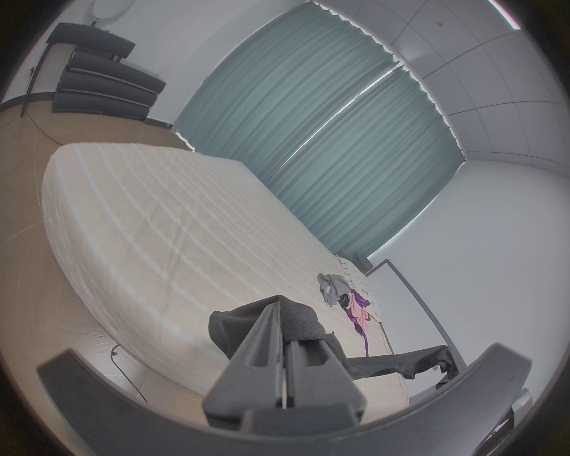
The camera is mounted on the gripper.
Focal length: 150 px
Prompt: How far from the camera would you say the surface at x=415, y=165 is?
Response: 151cm

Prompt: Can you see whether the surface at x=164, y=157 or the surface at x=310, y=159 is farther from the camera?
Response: the surface at x=310, y=159

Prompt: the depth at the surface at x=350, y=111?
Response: 143cm

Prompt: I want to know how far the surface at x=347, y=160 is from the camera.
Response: 163cm

